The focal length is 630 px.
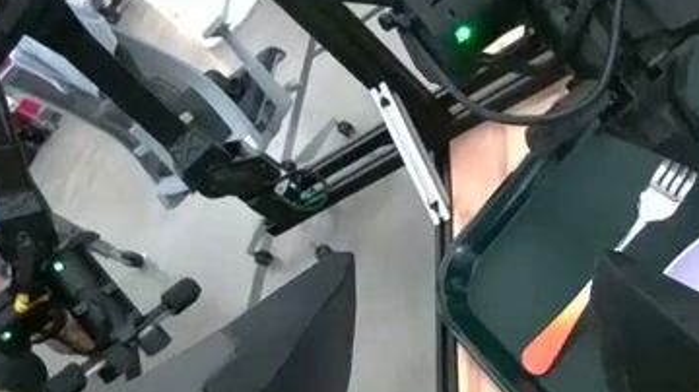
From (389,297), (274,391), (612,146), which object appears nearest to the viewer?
(274,391)

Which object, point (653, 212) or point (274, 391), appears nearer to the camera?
point (274, 391)

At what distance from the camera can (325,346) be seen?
8.8 centimetres

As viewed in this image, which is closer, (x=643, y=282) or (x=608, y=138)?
(x=643, y=282)

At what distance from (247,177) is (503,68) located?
1.112 ft

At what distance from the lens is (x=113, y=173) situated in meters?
4.883

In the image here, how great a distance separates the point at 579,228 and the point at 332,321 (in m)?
0.456

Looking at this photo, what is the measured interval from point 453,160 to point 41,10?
0.447 meters

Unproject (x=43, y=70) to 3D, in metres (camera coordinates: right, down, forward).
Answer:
(-0.887, -0.367, 1.907)

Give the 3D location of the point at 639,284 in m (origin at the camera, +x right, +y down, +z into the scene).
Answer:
(0.041, 0.013, 0.085)

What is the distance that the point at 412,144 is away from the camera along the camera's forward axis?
0.657 m

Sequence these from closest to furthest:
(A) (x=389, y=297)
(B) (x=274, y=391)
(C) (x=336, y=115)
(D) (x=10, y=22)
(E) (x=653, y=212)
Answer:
(B) (x=274, y=391) → (E) (x=653, y=212) → (D) (x=10, y=22) → (A) (x=389, y=297) → (C) (x=336, y=115)

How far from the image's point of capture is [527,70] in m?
0.646

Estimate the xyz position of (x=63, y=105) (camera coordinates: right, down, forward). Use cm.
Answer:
(-90.0, -28.7, 206.6)

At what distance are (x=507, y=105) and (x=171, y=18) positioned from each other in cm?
466.6

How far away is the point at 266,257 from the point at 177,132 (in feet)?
6.286

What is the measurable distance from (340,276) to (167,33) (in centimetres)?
519.5

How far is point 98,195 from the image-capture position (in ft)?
15.978

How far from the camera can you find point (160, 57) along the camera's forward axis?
208.1cm

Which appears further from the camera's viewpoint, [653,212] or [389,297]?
[389,297]

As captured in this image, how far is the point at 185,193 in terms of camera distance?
2468mm

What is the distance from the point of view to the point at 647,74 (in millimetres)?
390

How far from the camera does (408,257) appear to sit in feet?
6.481
